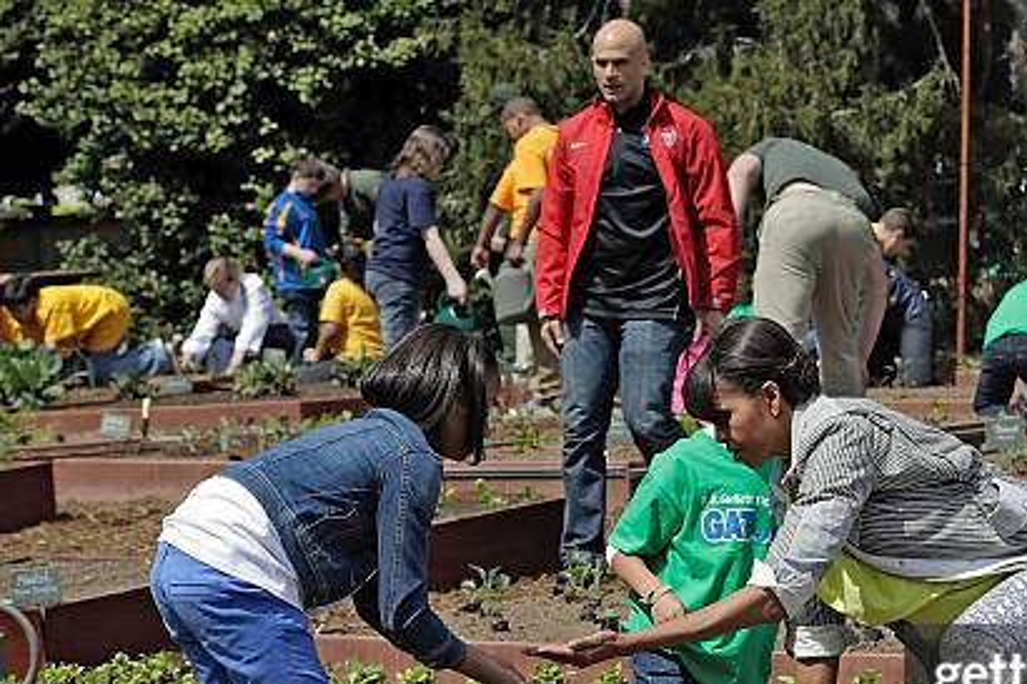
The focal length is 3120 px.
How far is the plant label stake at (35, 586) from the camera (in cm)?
1019.5
